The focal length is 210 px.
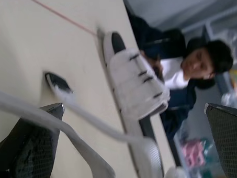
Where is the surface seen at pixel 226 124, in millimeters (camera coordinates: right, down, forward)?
(44, 15, 83)

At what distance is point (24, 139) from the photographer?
2.44 inches

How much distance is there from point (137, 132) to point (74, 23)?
0.180 metres

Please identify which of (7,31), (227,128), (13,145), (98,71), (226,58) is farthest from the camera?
(226,58)

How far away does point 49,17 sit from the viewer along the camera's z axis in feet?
0.682

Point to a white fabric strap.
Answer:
(7, 105)

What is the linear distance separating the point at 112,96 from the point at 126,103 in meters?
0.024

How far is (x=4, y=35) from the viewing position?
0.140 metres

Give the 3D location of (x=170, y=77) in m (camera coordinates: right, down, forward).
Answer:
(0.263, -0.059, 1.050)

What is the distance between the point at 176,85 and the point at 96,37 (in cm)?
81.0

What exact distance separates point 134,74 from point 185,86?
0.859 metres

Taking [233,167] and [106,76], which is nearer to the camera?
[233,167]

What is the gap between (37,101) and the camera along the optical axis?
0.480ft

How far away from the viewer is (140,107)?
0.312 metres

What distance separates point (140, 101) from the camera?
12.30 inches

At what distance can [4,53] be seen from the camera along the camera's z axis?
133mm

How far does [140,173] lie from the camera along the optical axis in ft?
1.012
